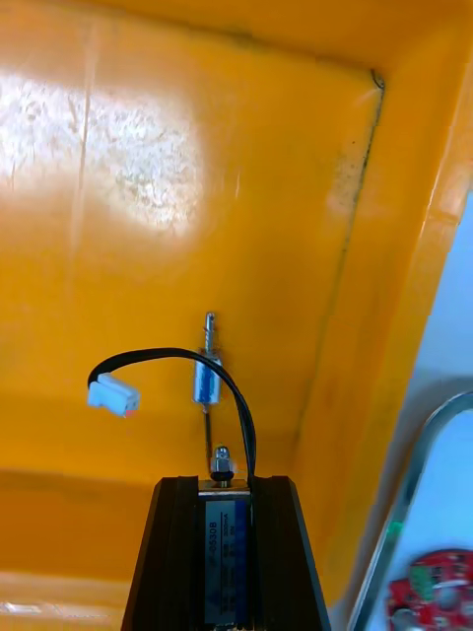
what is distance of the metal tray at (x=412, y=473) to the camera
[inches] 9.2 in.
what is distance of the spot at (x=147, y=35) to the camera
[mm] 193 mm.
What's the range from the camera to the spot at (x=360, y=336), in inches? 7.6 in.
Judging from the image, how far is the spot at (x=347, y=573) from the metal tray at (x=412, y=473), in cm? 7.1 cm.
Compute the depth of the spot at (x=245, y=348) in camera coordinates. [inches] 9.3 in.
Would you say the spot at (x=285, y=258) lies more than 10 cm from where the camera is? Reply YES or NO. YES.
